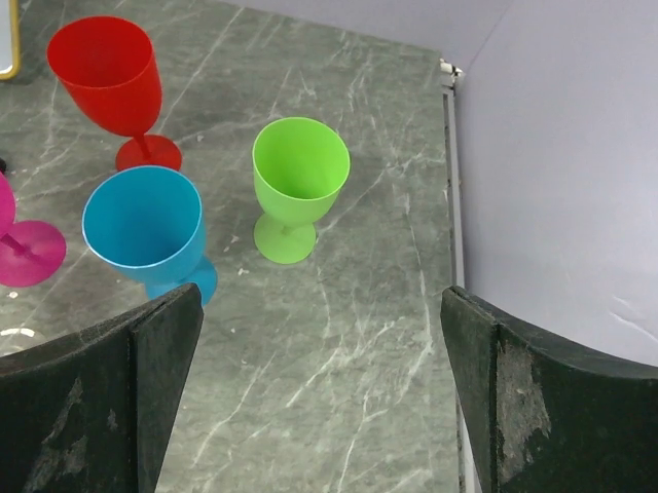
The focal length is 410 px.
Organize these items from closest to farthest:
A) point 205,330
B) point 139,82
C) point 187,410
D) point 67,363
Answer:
point 67,363, point 139,82, point 187,410, point 205,330

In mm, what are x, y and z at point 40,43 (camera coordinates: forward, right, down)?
(521, -386, -261)

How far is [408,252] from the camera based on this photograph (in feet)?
1.696

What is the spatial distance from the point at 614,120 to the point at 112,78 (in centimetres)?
47.3

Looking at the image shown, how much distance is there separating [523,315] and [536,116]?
22.9 cm

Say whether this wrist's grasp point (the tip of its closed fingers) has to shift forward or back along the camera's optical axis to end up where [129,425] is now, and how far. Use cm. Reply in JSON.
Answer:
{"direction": "back", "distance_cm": 5.5}

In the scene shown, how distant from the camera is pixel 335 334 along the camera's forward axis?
0.458 m

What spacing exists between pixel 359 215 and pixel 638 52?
0.317 metres

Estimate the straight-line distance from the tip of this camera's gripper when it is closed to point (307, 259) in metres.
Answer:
0.337

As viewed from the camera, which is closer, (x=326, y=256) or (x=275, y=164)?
(x=275, y=164)

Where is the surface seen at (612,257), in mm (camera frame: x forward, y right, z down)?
(333, 229, 11)

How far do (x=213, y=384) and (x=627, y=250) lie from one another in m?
0.396

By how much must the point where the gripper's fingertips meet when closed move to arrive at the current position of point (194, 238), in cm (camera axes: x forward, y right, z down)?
(15.3, -10.3, -2.0)

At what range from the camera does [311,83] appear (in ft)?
1.930

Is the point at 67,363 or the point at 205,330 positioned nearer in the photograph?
the point at 67,363

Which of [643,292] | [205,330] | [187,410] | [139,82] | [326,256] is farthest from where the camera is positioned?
[326,256]

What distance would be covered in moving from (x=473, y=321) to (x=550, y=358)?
0.038 meters

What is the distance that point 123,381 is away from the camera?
3.62 inches

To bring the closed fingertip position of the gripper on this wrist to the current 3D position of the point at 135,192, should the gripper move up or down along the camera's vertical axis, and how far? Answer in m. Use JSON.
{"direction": "up", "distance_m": 0.058}

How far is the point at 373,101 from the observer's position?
1.968 feet

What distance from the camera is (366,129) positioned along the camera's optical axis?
1.892 feet

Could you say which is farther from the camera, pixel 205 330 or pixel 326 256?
pixel 326 256

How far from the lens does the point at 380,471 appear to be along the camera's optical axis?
41.4cm

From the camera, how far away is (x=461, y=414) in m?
0.457

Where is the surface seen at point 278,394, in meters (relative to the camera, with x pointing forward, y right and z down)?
(0.422, -0.061, 0.159)

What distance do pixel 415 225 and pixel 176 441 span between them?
367mm

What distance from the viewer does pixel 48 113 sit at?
0.488 metres
